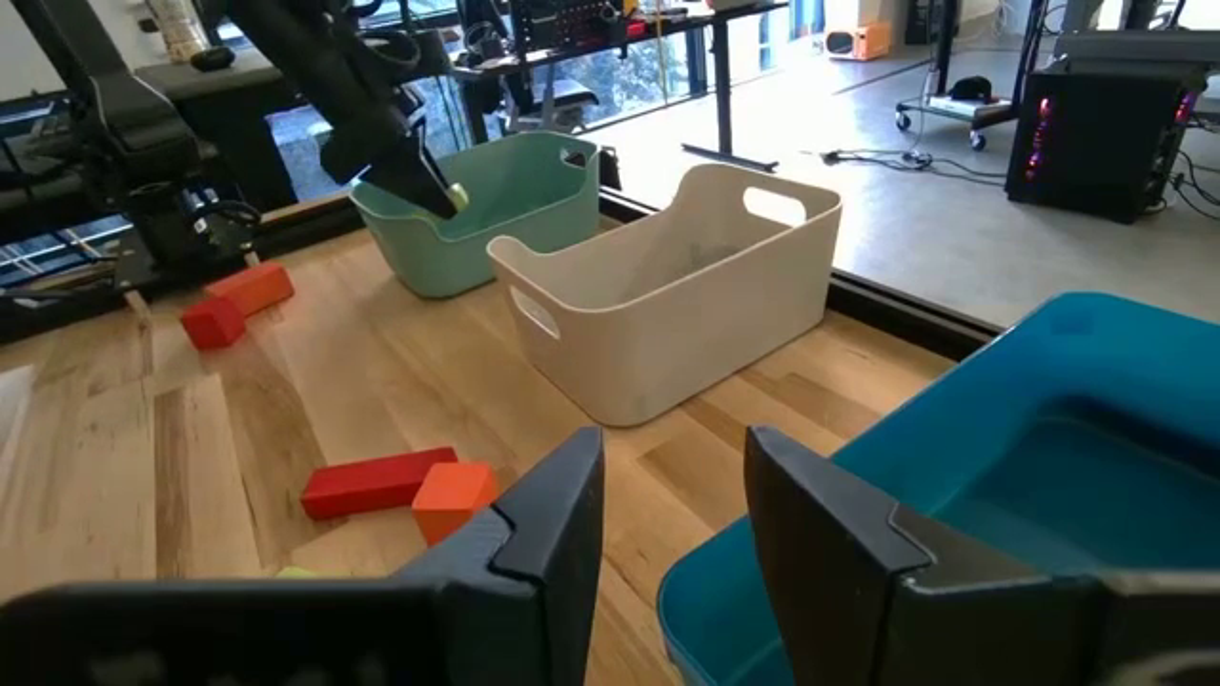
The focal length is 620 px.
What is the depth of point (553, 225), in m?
0.54
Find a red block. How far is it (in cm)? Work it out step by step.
Location: (374, 484)
Endpoints: (376, 460), (383, 507)
Apparent size = sqrt((383 - 376)^2 + (507 - 460)^2) = 48 px
True size ≈ 2.5 cm
Depth = focal length * true size / apparent size = 620 * 2.5 / 48 = 32.3 cm
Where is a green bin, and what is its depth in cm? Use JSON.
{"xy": [527, 174], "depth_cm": 64.5}
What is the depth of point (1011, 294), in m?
1.94
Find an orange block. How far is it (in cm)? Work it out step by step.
Location: (460, 488)
Endpoints: (416, 520), (487, 465)
Apparent size = sqrt((487 - 416)^2 + (520 - 465)^2) = 90 px
True size ≈ 3.9 cm
Depth = focal length * true size / apparent size = 620 * 3.9 / 90 = 26.9 cm
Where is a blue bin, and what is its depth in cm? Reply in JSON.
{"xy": [1049, 450], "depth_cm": 29.0}
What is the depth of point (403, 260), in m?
0.49
